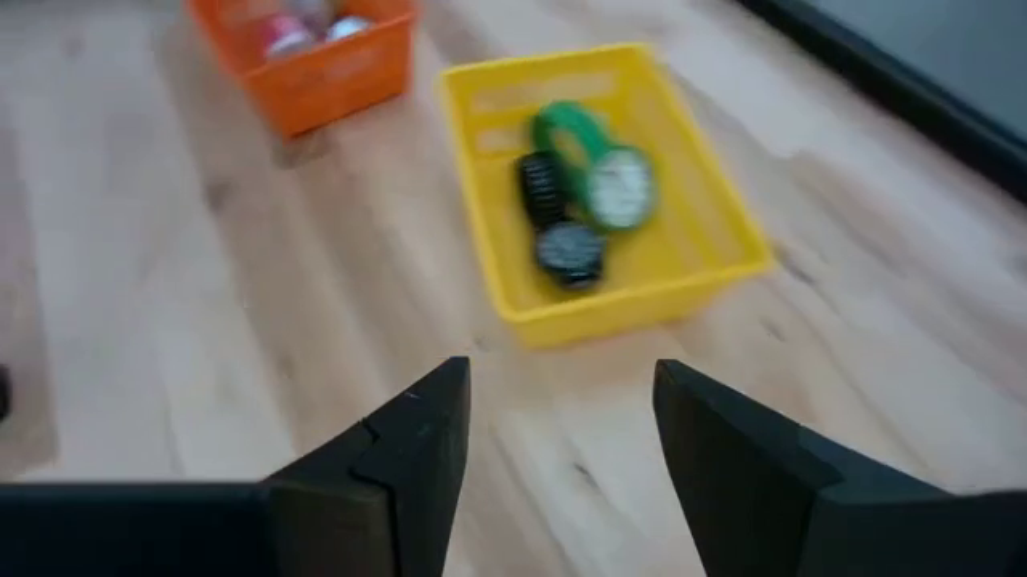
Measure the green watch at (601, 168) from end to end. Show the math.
Real size ≈ 7.7 cm
Edge pixels: (551, 104), (644, 221)
Size in pixels = √((644 - 551)² + (221 - 104)²) = 149 px
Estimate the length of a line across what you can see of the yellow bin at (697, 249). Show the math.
Real size ≈ 11.3 cm
Edge pixels: (469, 214), (715, 159)
Size in pixels = √((715 - 469)² + (214 - 159)²) = 252 px
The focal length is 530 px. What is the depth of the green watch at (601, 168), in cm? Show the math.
Distance = focal length · real size / size in pixels = 530 · 7.7 / 149 = 27.4 cm
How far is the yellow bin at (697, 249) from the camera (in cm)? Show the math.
Distance = focal length · real size / size in pixels = 530 · 11.3 / 252 = 23.8 cm
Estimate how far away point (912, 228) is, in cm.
28.5
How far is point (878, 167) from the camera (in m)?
0.309
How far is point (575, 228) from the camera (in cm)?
26.4
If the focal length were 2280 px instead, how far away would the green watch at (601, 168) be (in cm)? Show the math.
Distance = focal length · real size / size in pixels = 2280 · 7.7 / 149 = 117.8 cm
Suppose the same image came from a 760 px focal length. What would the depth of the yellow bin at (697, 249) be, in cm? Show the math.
Distance = focal length · real size / size in pixels = 760 · 11.3 / 252 = 34.1 cm
